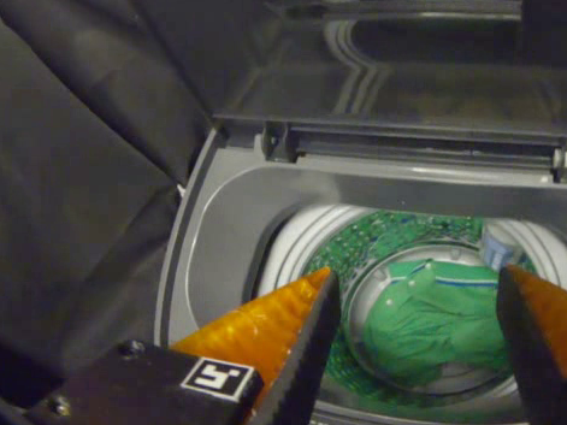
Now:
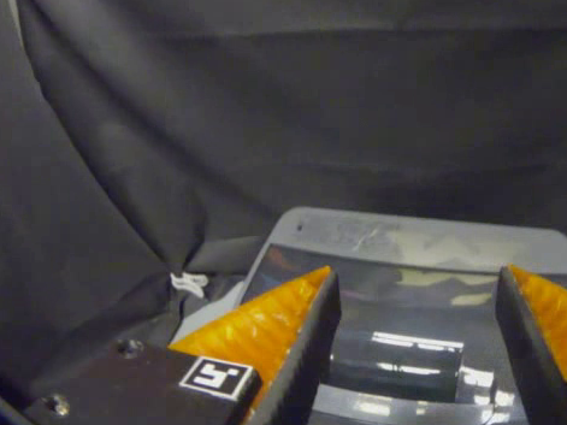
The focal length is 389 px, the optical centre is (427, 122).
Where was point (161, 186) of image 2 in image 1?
[148, 88]
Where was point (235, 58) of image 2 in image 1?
out of view
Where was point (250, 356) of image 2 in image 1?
on the gripper
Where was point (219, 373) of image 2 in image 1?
on the gripper
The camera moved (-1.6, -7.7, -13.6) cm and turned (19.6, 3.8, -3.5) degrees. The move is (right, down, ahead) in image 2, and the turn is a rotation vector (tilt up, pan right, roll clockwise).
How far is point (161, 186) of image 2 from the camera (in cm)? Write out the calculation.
Match in image 1: (148, 88)
Lens distortion: too large to triangulate
Depth ≈ 81.9 cm
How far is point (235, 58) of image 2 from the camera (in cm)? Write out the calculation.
Match in image 1: out of view, so can't triangulate
Depth ≈ 59.4 cm
